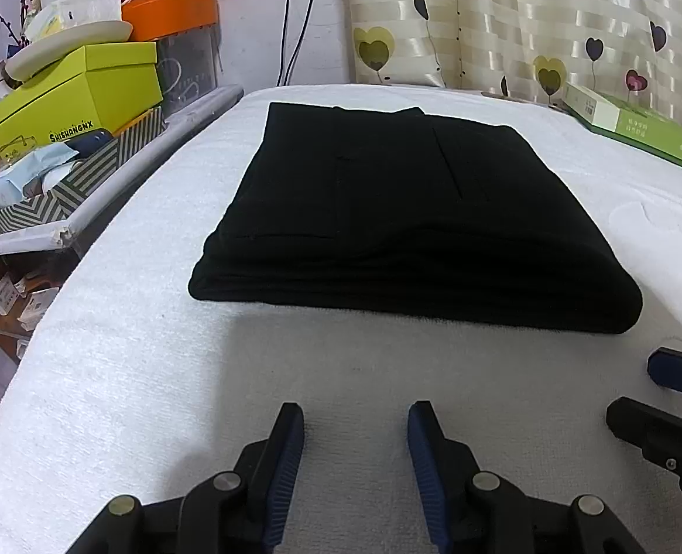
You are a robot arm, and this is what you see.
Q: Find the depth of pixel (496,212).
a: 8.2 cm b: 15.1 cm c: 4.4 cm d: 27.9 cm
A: b
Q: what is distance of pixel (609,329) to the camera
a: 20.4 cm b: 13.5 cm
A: b
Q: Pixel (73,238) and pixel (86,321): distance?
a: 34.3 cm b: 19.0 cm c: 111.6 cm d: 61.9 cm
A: b
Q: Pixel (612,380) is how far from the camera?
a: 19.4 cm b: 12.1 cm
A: b
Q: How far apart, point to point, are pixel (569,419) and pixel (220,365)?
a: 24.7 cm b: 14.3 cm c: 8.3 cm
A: b
